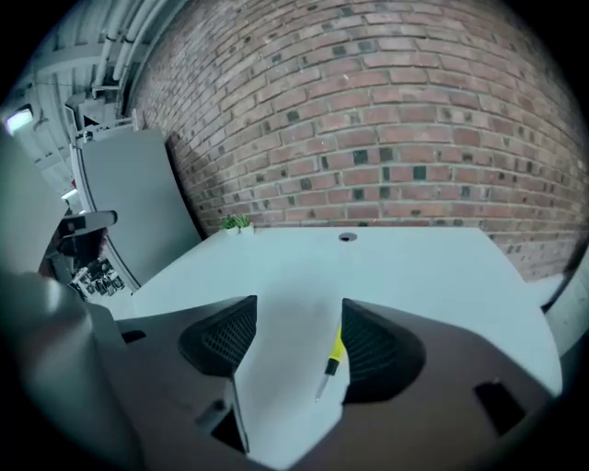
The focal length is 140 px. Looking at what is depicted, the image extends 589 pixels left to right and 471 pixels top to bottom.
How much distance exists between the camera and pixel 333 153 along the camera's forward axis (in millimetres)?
385

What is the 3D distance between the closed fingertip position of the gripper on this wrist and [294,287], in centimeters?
20.1

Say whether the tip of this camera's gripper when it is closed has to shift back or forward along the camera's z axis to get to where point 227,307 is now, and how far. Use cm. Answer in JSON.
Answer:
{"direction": "back", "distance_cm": 3.8}

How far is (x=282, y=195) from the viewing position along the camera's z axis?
528mm

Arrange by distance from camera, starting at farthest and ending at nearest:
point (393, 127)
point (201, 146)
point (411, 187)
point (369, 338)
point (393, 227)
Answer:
point (201, 146)
point (393, 227)
point (411, 187)
point (393, 127)
point (369, 338)

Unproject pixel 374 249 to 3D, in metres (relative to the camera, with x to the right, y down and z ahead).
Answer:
(0.206, 0.041, 0.339)

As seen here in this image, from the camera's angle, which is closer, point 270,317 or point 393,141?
point 270,317

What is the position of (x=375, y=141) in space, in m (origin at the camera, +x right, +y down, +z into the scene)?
(0.225, -0.266, 0.323)

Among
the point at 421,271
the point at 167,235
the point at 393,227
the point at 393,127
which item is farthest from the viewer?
the point at 167,235

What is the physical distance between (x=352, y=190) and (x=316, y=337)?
411 mm

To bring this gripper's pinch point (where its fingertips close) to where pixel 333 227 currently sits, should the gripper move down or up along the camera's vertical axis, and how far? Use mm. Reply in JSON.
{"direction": "up", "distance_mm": 77}

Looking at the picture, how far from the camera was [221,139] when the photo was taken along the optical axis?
492 millimetres

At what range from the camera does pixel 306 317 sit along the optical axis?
0.748 ft

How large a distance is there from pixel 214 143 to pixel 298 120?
0.406 m

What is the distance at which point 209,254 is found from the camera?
537 millimetres

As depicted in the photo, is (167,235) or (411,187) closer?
(411,187)

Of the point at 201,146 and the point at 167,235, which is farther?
the point at 167,235

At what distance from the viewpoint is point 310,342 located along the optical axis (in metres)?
0.187

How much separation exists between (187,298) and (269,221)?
1.417 ft

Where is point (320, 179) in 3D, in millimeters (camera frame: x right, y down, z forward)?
(82, -182, 444)

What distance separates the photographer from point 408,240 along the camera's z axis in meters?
0.330

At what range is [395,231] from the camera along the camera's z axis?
38.3 cm

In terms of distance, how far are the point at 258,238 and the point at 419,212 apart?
596 mm

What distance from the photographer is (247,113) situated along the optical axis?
402mm

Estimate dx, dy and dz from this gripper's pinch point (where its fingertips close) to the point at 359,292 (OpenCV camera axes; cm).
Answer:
(13.0, 5.9, 13.9)

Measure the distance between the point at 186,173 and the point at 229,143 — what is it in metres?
0.438

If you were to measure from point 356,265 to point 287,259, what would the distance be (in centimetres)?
18.7
